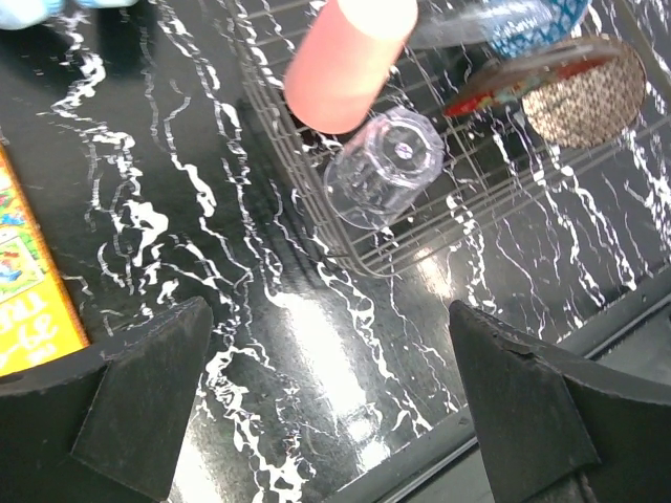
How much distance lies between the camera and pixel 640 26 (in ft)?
1.988

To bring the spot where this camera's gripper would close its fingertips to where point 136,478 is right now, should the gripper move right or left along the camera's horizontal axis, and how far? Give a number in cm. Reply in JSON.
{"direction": "left", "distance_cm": 4.5}

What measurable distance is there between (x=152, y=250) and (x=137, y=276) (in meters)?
0.025

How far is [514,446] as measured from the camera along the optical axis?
0.324ft

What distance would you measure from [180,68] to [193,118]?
5.3 centimetres

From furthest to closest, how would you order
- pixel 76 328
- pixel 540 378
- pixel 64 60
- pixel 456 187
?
pixel 456 187 > pixel 64 60 > pixel 76 328 > pixel 540 378

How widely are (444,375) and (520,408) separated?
1.100 ft

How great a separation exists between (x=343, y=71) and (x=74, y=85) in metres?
0.244

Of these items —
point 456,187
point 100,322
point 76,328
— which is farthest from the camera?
point 456,187

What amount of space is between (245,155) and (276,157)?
1.17 inches

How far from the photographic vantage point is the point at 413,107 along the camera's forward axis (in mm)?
462

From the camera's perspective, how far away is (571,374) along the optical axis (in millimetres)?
82

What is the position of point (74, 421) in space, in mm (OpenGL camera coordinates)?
(-46, -29, -71)

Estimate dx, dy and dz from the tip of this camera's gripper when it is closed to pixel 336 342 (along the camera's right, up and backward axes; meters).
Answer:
(0.001, -0.063, -0.238)

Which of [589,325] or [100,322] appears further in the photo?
[589,325]

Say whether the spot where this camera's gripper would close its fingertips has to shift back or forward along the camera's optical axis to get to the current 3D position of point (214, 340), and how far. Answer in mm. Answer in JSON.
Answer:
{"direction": "forward", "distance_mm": 207}

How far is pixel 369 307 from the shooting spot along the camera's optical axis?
403 millimetres

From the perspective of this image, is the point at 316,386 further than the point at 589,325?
No

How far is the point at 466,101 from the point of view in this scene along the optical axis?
1.287 ft

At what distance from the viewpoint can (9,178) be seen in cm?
31.4

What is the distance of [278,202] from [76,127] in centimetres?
18.7

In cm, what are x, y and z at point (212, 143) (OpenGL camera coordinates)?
(-11.9, 10.7, -38.7)

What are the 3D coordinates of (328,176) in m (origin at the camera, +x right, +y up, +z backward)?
(-0.008, 0.075, -0.391)

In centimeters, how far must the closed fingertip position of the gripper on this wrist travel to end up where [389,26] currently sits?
22.4

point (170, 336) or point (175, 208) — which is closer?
point (170, 336)

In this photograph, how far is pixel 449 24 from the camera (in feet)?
1.229

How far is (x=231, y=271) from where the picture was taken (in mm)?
371
